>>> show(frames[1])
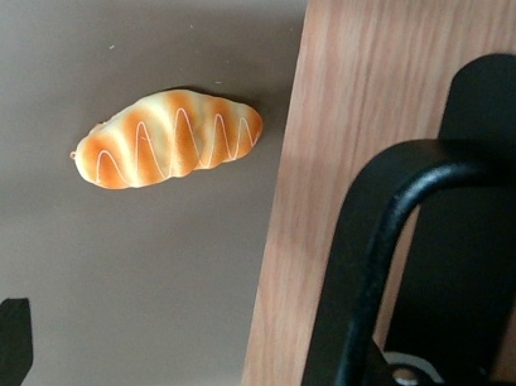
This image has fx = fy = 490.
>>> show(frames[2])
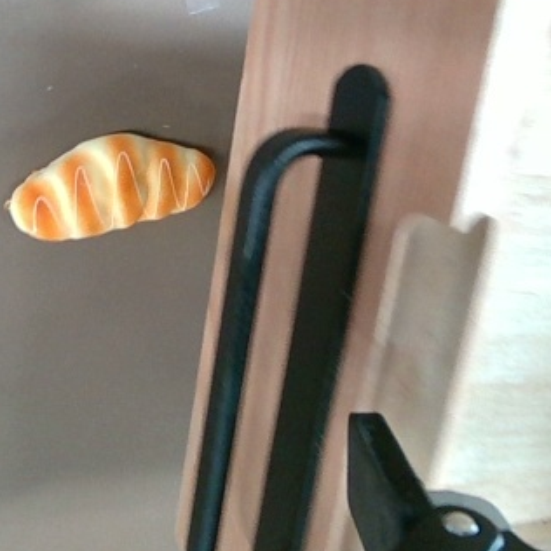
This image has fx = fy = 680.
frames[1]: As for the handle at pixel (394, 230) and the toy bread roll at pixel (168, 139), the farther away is the toy bread roll.
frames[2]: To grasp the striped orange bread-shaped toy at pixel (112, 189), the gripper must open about 59 millimeters.
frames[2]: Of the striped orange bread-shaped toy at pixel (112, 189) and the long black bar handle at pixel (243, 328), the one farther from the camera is the striped orange bread-shaped toy.
